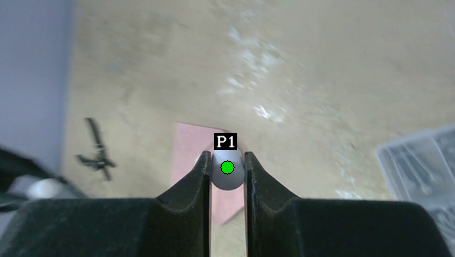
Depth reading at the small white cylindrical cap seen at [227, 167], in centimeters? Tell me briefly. Looks like 13.3 centimetres.
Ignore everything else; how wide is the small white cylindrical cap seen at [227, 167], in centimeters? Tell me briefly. Probably around 1.8 centimetres.
